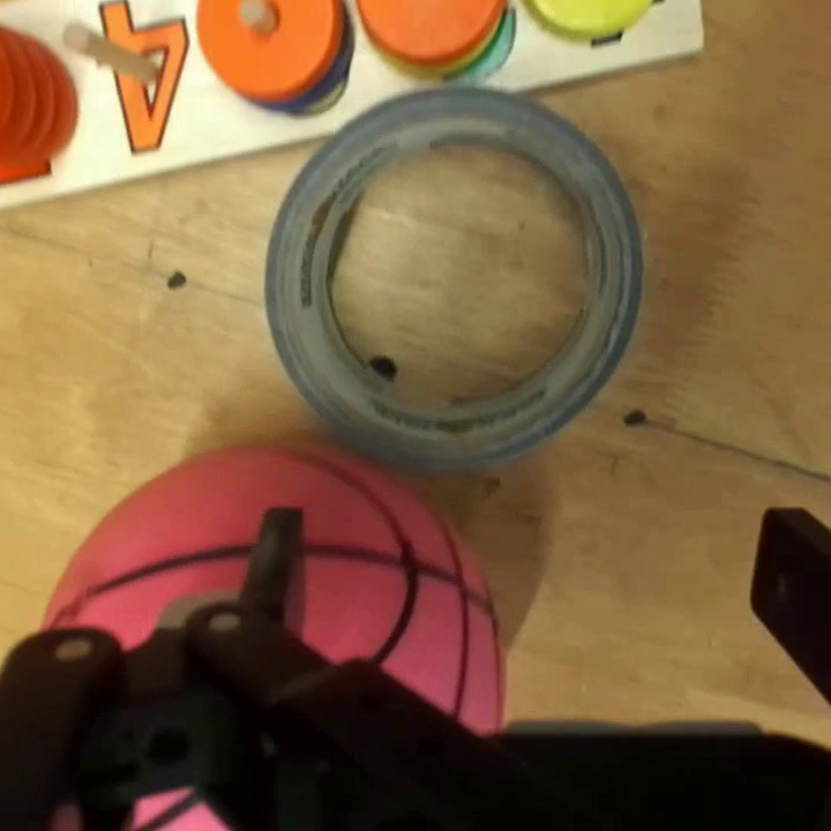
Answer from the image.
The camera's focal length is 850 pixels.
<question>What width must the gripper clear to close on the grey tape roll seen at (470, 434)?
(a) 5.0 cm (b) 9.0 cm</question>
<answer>b</answer>
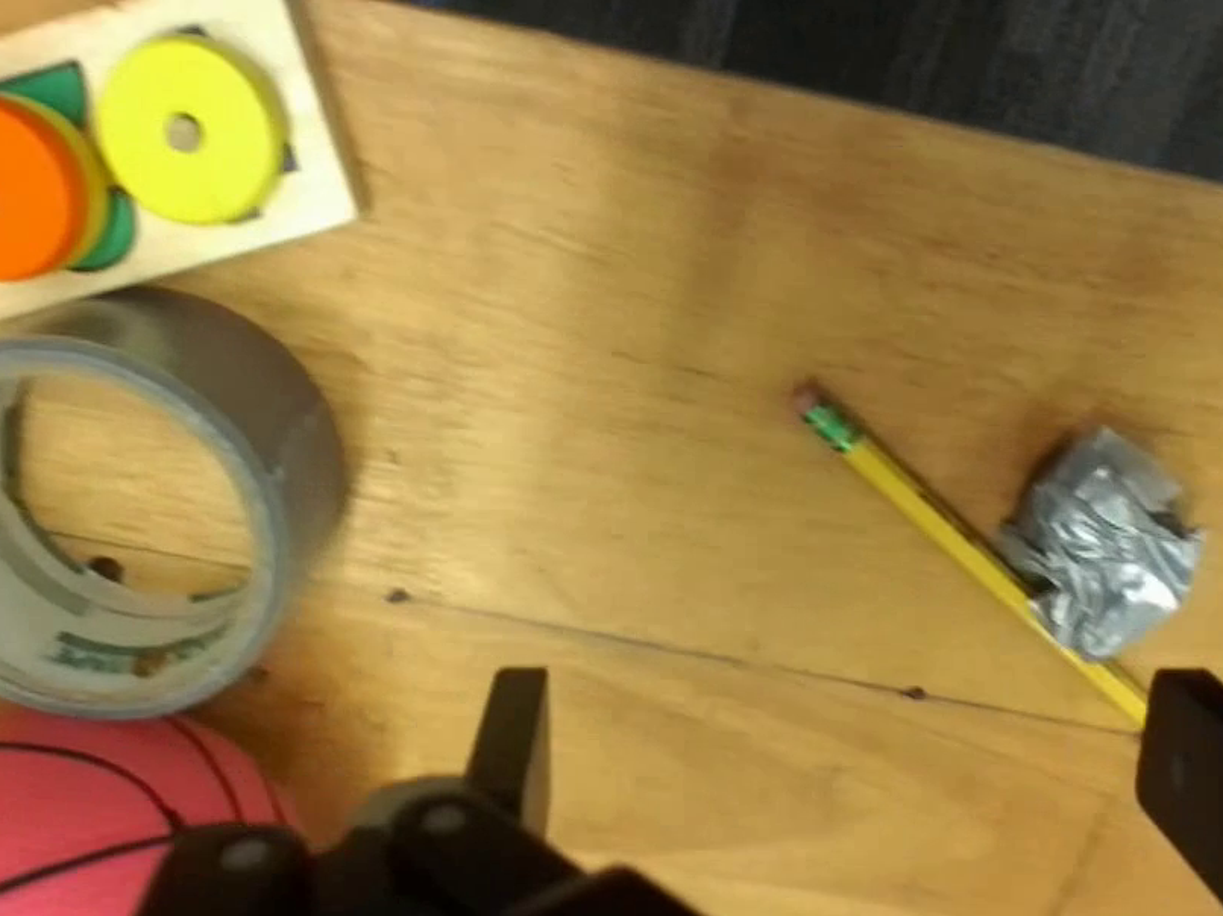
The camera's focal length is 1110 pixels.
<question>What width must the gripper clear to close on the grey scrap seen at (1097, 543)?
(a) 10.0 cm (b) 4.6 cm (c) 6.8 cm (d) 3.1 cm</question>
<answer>b</answer>
